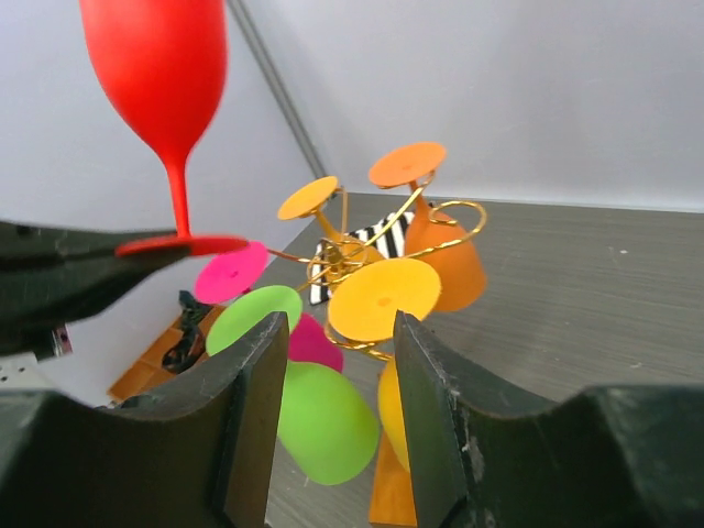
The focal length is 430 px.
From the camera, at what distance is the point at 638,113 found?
2.100ft

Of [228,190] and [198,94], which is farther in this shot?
[228,190]

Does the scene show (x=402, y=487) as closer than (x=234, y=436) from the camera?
No

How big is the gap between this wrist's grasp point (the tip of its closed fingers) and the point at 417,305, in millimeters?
123

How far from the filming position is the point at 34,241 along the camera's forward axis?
0.685 ft

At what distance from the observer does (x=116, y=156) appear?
2.698 ft

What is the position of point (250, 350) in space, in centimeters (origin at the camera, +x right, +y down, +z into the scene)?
(-2.3, 2.0, 10.4)

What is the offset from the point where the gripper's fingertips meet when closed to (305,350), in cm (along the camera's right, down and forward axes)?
(-3.7, 6.1, 27.0)

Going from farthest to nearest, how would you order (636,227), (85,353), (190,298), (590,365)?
(190,298) > (85,353) > (636,227) > (590,365)

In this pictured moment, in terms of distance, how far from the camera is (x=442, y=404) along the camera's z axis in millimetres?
74

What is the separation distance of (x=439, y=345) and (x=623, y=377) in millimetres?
532

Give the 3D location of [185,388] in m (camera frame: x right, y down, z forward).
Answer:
(-0.030, 0.022, 0.080)

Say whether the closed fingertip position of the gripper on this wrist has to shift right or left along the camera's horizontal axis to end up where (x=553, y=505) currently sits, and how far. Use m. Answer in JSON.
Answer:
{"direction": "right", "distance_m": 0.023}

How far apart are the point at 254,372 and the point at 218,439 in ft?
0.085

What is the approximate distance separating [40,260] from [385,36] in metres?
0.763

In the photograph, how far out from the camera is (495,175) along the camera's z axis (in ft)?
2.847

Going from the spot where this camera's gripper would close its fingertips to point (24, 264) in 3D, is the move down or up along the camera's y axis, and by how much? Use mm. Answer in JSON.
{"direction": "up", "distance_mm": 20}

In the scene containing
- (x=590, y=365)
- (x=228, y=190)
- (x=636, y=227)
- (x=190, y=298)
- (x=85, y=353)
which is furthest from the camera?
(x=228, y=190)

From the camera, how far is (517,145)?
79.5 centimetres

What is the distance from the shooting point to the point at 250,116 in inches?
39.98

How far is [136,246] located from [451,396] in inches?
8.36

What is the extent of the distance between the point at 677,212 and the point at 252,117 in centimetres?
86.4

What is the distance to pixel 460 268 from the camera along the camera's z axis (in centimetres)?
45.0

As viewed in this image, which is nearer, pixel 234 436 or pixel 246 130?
pixel 234 436

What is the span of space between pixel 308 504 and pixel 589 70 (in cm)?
73.6

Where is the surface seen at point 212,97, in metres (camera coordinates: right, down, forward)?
(-0.079, -0.102, 0.256)

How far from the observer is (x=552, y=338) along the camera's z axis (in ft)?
1.966
